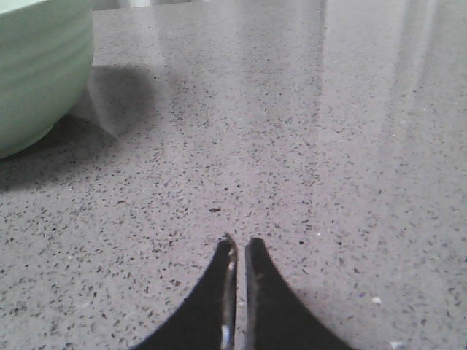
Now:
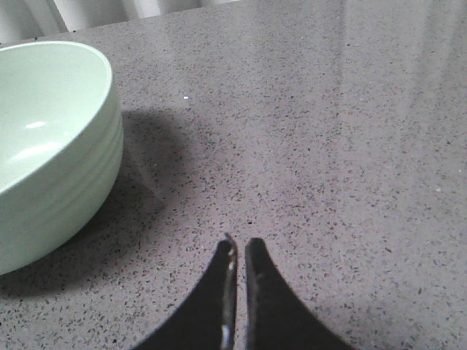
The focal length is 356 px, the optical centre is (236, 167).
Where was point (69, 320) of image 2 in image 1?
[8, 213]
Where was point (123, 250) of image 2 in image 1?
[79, 161]
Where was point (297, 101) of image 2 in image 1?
[273, 62]
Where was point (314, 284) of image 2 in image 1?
[274, 187]
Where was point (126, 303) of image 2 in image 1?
[73, 200]
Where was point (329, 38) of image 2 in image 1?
[308, 23]
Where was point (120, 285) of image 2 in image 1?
[70, 187]
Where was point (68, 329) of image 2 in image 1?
[5, 220]
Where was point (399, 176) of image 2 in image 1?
[366, 113]
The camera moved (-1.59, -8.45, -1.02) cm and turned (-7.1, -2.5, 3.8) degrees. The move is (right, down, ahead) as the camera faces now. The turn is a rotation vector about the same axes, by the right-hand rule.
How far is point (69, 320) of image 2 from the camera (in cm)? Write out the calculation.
Same point in image 1: (8, 213)
Lens distortion: small
With the camera's turn undone = (8, 213) rotated by (7.1, 2.5, -3.8) degrees = (34, 182)
Shift in y = 182 - 320 = -138 px
Pixels from centre = 182 - 167 = 15 px
Depth = (focal length * move down - pixels from centre * move ahead) / shift = (356 * (-8.45) - 15 * (-1.02)) / (-138) = (-3008.2 - (-15.3)) / (-138) = -2992.9 / (-138) = 21.7 cm
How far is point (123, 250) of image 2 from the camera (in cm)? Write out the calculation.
Same point in image 1: (79, 161)
Lens distortion: small
With the camera's turn undone = (79, 161) rotated by (7.1, 2.5, -3.8) degrees = (95, 127)
Shift in y = 127 - 250 = -123 px
Pixels from centre = 127 - 167 = -40 px
Depth = (focal length * move down - pixels from centre * move ahead) / shift = (356 * (-8.45) - (-40) * (-1.02)) / (-123) = (-3008.2 - 40.8) / (-123) = -3049 / (-123) = 24.8 cm
